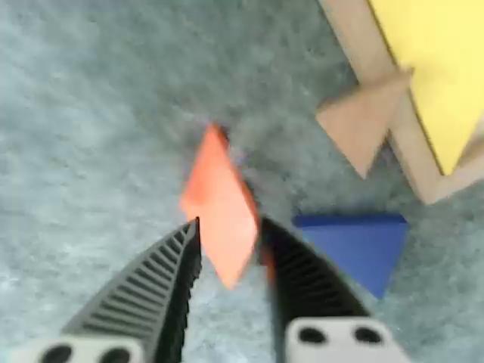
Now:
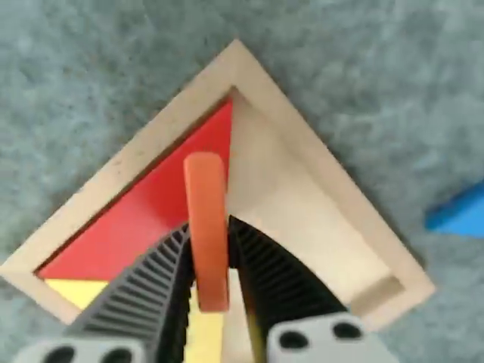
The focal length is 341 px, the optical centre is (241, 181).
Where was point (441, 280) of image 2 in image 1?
out of view
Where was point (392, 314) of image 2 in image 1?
out of view
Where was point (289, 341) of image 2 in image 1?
on the gripper
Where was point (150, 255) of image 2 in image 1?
on the gripper
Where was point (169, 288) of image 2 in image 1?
on the gripper
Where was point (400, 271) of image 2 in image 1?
out of view
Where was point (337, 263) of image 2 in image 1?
out of view
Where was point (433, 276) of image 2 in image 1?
out of view
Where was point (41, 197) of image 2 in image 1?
out of view
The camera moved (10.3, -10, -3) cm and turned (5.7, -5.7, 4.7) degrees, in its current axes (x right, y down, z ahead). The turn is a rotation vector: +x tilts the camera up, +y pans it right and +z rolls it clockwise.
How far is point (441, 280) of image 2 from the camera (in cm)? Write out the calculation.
Match in image 1: out of view, so can't triangulate
Depth by eye ≈ 14.5 cm
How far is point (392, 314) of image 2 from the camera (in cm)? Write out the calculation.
Match in image 1: out of view, so can't triangulate
Depth by eye ≈ 13.9 cm
